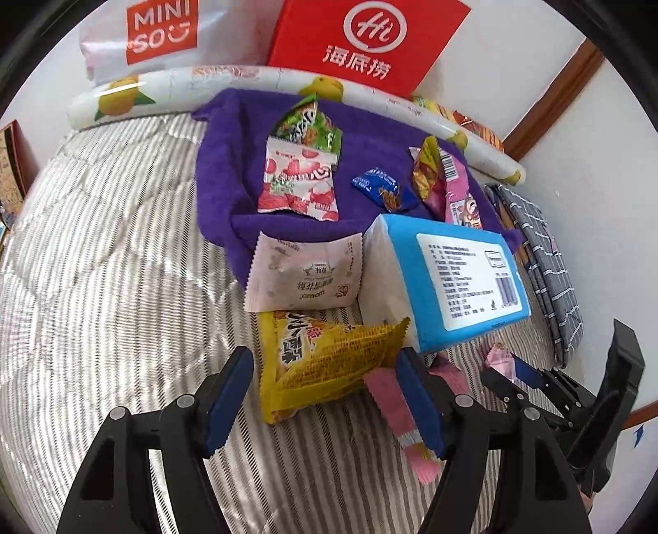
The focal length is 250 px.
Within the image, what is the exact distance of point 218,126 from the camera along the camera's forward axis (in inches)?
6.71

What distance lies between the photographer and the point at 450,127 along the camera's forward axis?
0.315 metres

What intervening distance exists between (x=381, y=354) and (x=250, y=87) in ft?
0.959

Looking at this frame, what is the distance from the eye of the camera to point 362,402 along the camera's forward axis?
0.155 m

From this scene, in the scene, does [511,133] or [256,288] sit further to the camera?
[511,133]

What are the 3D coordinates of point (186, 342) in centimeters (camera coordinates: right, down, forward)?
(-8.5, 3.5, 13.5)

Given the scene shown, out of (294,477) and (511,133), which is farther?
(511,133)

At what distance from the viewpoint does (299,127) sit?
0.677ft

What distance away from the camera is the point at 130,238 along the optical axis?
146mm

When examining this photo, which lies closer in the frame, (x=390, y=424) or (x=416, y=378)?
(x=416, y=378)

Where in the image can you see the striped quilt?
(102, 267)

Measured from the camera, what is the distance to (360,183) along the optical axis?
228 mm

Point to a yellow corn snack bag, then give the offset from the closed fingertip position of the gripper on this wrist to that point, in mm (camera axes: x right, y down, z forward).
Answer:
[324,362], offset (0, 2, -14)

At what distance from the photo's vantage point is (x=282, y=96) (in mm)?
228

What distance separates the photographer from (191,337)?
0.138m

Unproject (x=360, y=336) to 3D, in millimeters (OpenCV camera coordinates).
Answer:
(16, 24, 116)

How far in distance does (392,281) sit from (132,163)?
255 millimetres

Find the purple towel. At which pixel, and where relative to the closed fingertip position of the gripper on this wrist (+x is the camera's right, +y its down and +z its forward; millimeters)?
(221, 164), offset (-72, -119, 22)

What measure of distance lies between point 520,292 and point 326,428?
199 millimetres

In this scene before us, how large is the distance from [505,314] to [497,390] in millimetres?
75
